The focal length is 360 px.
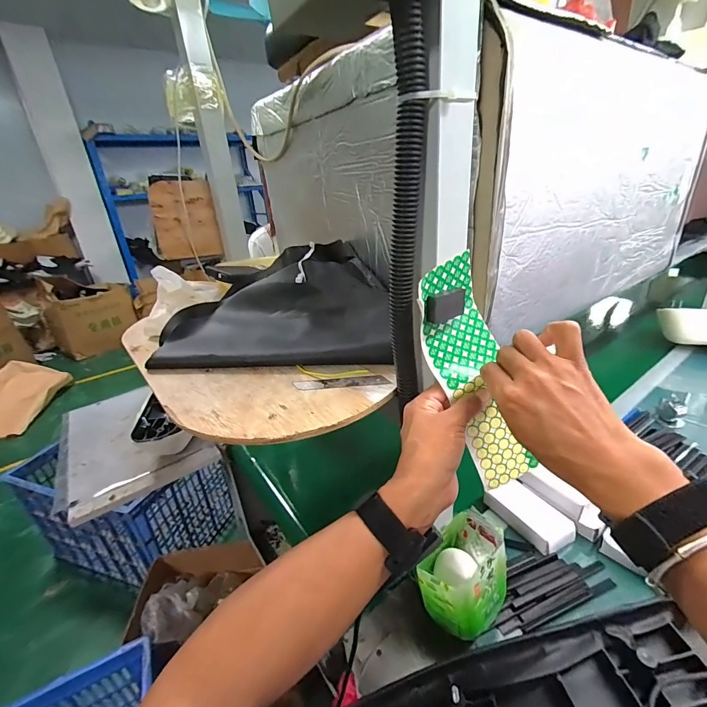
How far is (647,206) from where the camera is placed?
59.0cm

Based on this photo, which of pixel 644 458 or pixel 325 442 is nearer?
pixel 644 458

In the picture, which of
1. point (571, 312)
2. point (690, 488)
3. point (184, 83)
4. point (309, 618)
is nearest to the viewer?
point (690, 488)

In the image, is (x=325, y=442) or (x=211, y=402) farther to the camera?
(x=325, y=442)

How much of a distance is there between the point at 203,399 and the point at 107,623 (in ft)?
4.841

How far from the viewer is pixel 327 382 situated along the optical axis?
1.290 ft

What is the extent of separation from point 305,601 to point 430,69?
0.386 metres

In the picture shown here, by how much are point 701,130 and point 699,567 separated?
2.608 ft

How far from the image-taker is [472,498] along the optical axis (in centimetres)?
64.7

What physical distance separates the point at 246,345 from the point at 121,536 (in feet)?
3.742

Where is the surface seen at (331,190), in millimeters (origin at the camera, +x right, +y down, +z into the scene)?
(-34, -257, 569)

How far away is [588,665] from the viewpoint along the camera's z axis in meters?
0.368

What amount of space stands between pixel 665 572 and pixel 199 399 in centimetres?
38.9

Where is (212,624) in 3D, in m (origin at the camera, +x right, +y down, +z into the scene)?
(-0.098, 0.189, 0.252)

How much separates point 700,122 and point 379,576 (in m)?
0.874

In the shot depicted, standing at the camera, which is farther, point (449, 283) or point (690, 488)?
point (449, 283)

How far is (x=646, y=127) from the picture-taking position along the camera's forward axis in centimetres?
51.1

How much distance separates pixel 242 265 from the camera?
0.725 metres

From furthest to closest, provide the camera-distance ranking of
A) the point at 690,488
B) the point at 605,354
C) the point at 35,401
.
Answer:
the point at 35,401 > the point at 605,354 > the point at 690,488

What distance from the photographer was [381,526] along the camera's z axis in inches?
10.92

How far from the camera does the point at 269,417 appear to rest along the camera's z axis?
1.137ft

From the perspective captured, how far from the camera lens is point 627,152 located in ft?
1.626

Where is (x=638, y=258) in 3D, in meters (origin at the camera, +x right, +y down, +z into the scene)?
(0.497, -0.165, 0.628)
